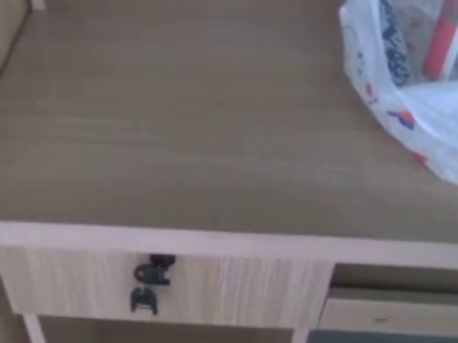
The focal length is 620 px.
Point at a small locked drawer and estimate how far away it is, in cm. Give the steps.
Pixel: (68, 283)
Endpoints: (5, 279), (325, 296)
Apparent size = sqrt((325 - 5)^2 + (296 - 279)^2) = 320 px
Real size ≈ 29.1 cm
Depth = focal length * real size / apparent size = 620 * 29.1 / 320 = 56.4 cm
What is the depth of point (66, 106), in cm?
58.1
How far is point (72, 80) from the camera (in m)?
0.607
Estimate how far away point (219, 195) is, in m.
0.513
